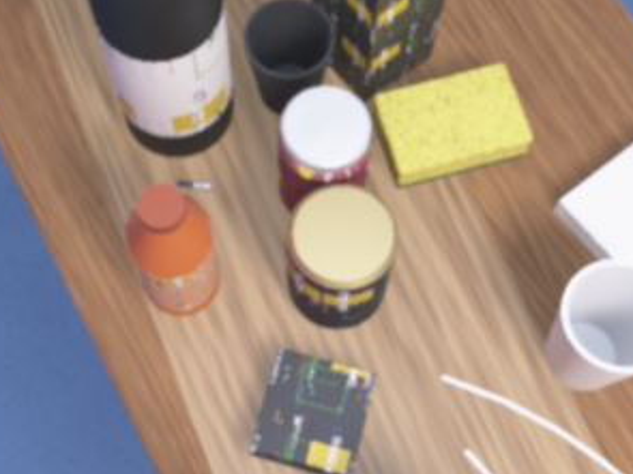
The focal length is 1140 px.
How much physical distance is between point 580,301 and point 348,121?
205mm

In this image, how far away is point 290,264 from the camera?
30.28 inches

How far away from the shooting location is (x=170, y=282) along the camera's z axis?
30.04 inches

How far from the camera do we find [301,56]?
2.949 feet

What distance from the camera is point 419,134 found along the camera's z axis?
0.861 m

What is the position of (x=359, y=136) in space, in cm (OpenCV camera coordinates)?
(2.9, -6.8, 77.0)

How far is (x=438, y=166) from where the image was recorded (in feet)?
2.819

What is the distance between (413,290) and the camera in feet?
2.803

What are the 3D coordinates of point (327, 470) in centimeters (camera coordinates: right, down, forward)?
(0.7, 16.0, 78.1)

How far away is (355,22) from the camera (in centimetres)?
81.4

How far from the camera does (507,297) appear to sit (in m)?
0.854
